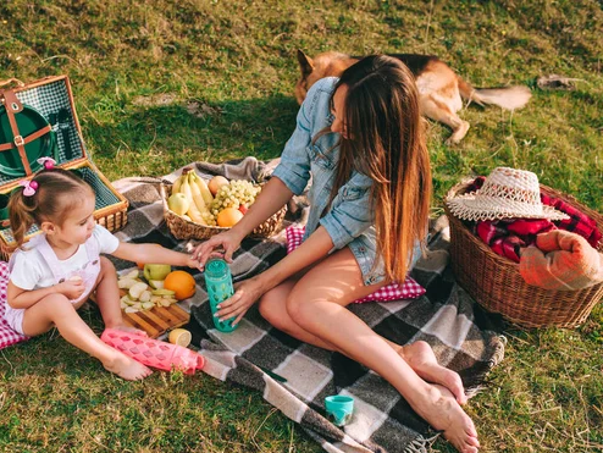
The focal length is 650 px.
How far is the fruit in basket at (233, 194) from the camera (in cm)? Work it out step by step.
Endpoints: (213, 198), (260, 189)
Physical span ≈ 33.1 cm
Span in the image = √((260 − 213)² + (198 − 189)²) = 48 px
Depth = focal length × physical span / span in the image = 650 × 33.1 / 48 = 448.2 cm
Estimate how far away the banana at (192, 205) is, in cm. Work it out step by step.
Endpoints: (186, 177), (196, 223)
Physical span ≈ 32.8 cm
Span in the image = √((196 − 186)² + (223 − 177)²) = 47 px
Depth = focal length × physical span / span in the image = 650 × 32.8 / 47 = 453.6 cm
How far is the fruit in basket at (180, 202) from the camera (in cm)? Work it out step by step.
Endpoints: (180, 192), (180, 216)
Physical span ≈ 15.9 cm
Span in the image = 216 − 192 = 24 px
Depth = focal length × physical span / span in the image = 650 × 15.9 / 24 = 430.6 cm
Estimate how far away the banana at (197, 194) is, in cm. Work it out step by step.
Endpoints: (188, 171), (205, 213)
Physical span ≈ 31.8 cm
Span in the image = √((205 − 188)² + (213 − 171)²) = 45 px
Depth = focal length × physical span / span in the image = 650 × 31.8 / 45 = 459.3 cm
